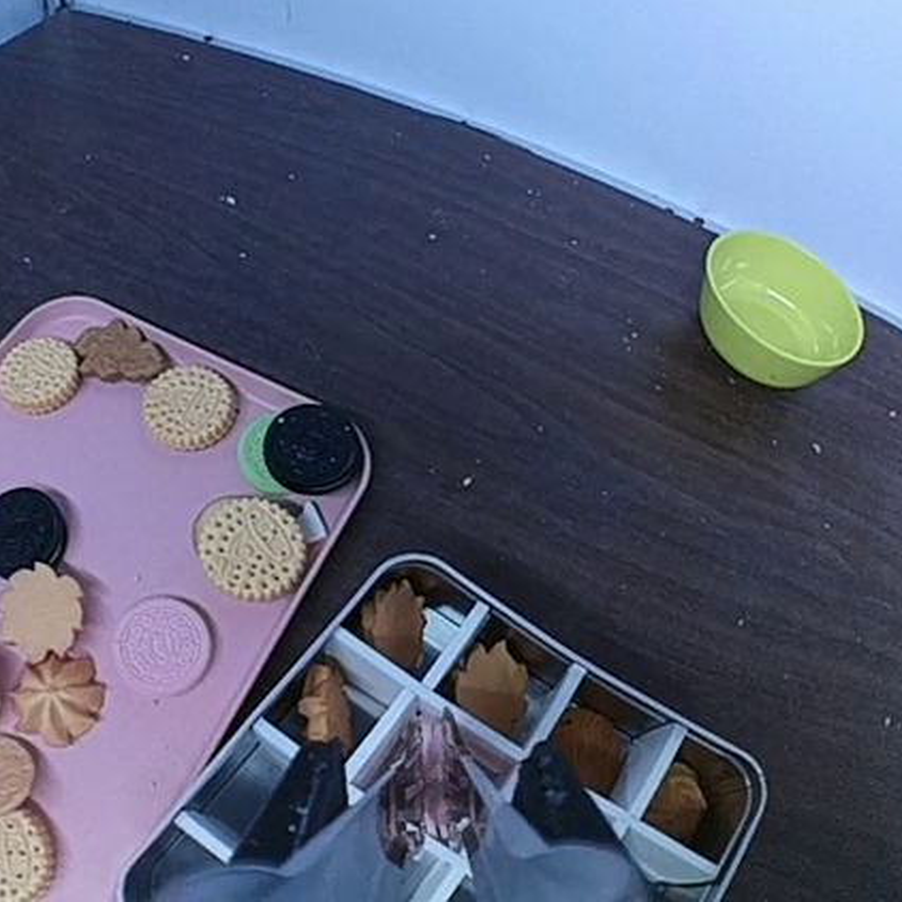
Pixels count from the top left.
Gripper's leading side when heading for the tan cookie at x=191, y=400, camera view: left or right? left
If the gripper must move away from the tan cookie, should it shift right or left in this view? right
